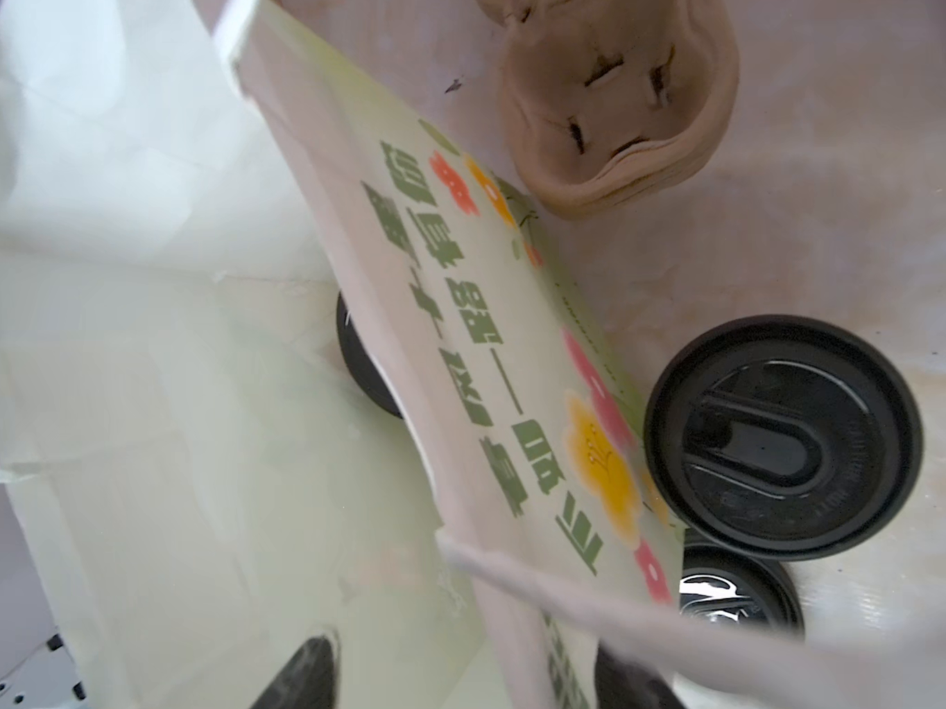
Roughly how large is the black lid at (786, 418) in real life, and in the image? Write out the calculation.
True size ≈ 8.3 cm
Opposite edges: (767, 556), (800, 318)
Size in pixels = sqrt((800 - 767)^2 + (556 - 318)^2) = 240 px
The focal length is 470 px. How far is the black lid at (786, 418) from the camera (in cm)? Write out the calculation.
Distance = focal length * true size / size in pixels = 470 * 8.3 / 240 = 16.3 cm
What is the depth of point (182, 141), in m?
0.133
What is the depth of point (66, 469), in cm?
13.9
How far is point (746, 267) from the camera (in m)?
0.266
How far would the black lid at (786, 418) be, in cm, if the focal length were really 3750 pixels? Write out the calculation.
Distance = focal length * true size / size in pixels = 3750 * 8.3 / 240 = 129.7 cm
